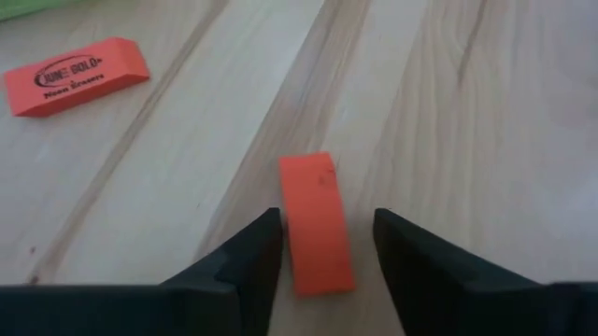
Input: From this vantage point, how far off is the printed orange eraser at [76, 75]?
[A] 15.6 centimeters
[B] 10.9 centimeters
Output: [B] 10.9 centimeters
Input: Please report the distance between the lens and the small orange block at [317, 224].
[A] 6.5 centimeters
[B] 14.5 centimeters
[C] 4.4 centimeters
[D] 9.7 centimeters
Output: [D] 9.7 centimeters
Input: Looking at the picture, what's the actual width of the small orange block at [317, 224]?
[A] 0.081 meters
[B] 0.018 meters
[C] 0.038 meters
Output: [B] 0.018 meters
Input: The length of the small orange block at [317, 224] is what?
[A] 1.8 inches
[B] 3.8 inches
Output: [A] 1.8 inches
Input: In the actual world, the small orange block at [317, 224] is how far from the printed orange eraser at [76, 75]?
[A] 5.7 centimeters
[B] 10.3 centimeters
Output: [B] 10.3 centimeters
